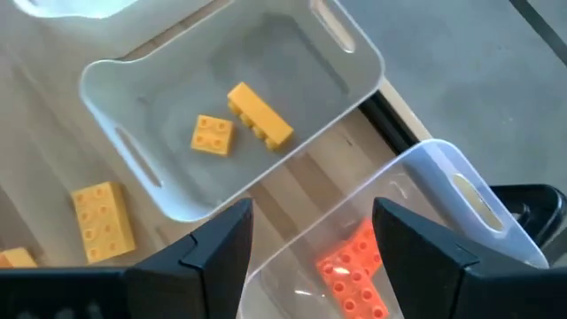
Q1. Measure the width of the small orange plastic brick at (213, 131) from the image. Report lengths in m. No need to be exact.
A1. 0.03 m.

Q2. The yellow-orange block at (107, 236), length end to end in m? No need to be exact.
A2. 0.06 m.

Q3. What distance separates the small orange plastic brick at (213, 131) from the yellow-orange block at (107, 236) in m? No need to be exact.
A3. 0.13 m.

